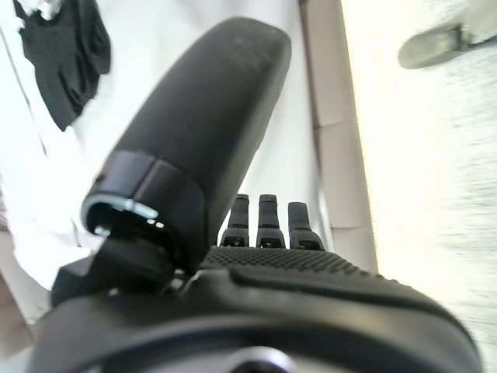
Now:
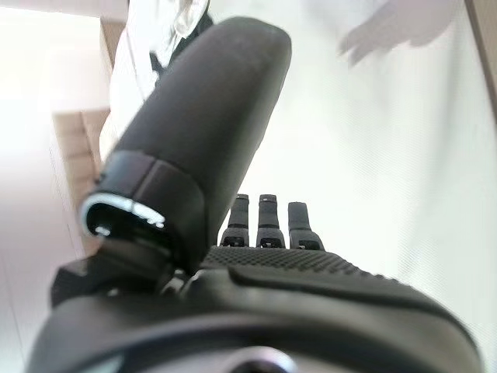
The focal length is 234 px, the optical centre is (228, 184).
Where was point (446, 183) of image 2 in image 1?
[274, 154]
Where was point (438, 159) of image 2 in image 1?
[270, 136]
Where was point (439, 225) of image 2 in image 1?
[268, 183]
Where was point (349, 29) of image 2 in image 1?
[212, 19]
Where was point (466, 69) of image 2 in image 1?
[292, 70]
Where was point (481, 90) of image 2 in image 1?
[301, 87]
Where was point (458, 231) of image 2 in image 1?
[280, 187]
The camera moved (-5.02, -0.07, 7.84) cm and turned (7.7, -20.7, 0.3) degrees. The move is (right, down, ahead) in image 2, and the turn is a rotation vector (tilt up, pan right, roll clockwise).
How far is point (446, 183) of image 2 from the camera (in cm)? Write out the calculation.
Same point in image 1: (274, 154)
Lens distortion: small
Without the rotation = (274, 154) rotated by (-7.7, 20.7, -0.3) degrees = (372, 183)
Disparity in x = 372 - 446 = -74 px
Pixels from centre = 372 - 228 = 144 px
Depth = (focal length * move right - pixels from centre * move ahead) / disparity = (234 * (-5.02) - 144 * 7.84) / (-74) = (-1174.68 - 1128.96) / (-74) = -2303.64 / (-74) = 31.1 cm
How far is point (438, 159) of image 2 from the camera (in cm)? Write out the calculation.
Same point in image 1: (270, 136)
Lens distortion: small
Without the rotation = (270, 136) rotated by (-7.7, 20.7, -0.3) degrees = (366, 163)
Disparity in x = 366 - 438 = -72 px
Pixels from centre = 366 - 228 = 138 px
Depth = (focal length * move right - pixels from centre * move ahead) / disparity = (234 * (-5.02) - 138 * 7.84) / (-72) = (-1174.68 - 1081.92) / (-72) = -2256.6 / (-72) = 31.3 cm
